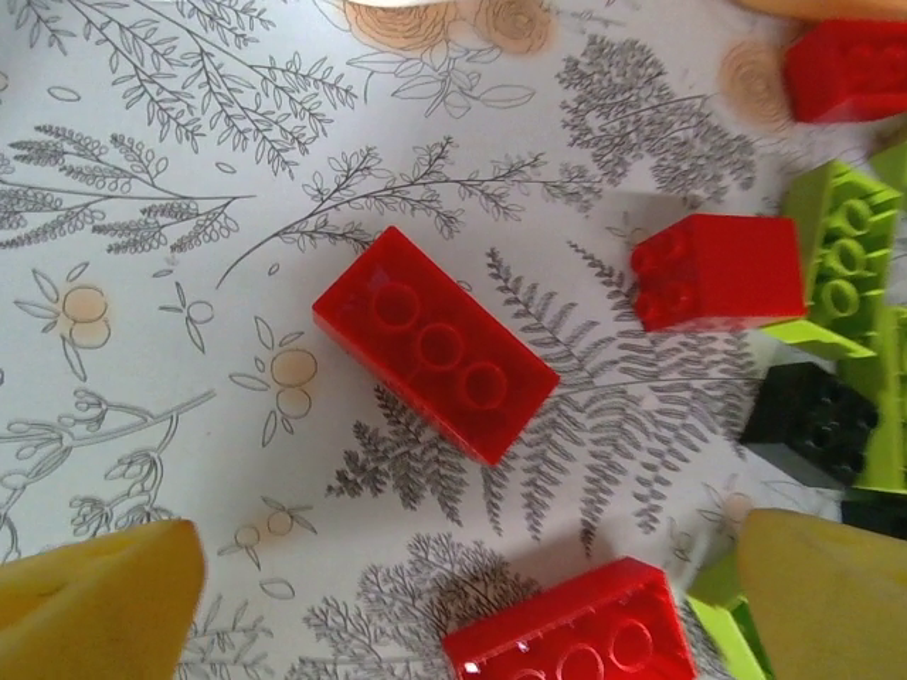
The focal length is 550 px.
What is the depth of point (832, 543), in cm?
7.6
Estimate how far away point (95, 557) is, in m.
0.08
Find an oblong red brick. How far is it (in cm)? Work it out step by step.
Position in the image: (435, 363)
Endpoints: (347, 267), (524, 427)
Size in the image = √((524 - 347)² + (427 - 267)²) = 239 px
True size ≈ 6.4 cm
Distance from the camera = focal length × true size / size in the image = 550 × 6.4 / 239 = 14.7 cm
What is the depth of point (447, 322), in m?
0.15
